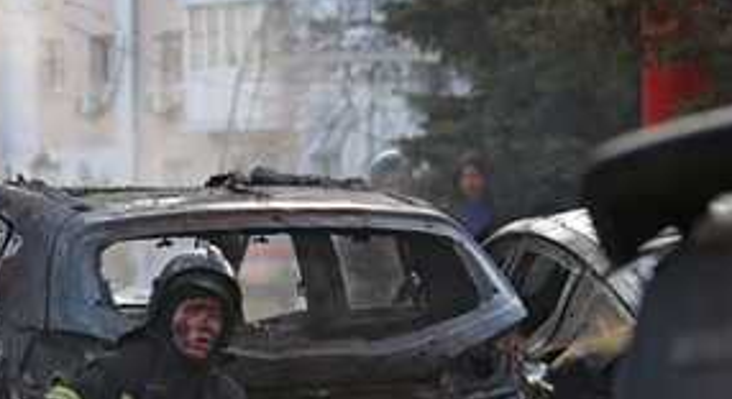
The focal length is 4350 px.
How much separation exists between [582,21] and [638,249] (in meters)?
18.7

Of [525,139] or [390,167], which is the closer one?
[390,167]

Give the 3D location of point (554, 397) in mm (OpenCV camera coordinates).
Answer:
(552, 582, 12775)

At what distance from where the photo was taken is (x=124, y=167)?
236 ft

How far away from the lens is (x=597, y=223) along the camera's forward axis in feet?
16.9

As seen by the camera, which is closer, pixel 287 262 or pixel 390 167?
pixel 287 262

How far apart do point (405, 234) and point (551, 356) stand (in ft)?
3.34

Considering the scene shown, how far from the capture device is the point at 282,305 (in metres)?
13.2

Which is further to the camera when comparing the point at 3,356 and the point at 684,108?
the point at 684,108

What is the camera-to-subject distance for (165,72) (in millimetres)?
77196

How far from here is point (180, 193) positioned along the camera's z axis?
40.7ft

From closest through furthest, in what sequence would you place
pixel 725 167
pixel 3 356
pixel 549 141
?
pixel 725 167 < pixel 3 356 < pixel 549 141

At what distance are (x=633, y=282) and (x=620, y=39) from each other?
35.1ft

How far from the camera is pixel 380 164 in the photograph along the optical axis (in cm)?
2553

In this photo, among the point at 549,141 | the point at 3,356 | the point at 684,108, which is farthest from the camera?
the point at 549,141

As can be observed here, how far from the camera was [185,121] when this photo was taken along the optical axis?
7750cm

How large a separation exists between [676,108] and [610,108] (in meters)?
10.4

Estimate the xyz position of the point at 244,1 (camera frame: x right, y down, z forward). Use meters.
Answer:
(-2.09, -3.42, 74.99)

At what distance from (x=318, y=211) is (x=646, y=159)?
24.1ft

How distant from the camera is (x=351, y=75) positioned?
6120 cm

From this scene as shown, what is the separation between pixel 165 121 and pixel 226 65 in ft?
11.4

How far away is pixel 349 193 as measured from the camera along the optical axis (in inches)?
498

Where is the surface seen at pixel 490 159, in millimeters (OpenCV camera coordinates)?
(1027, -328, 36032)
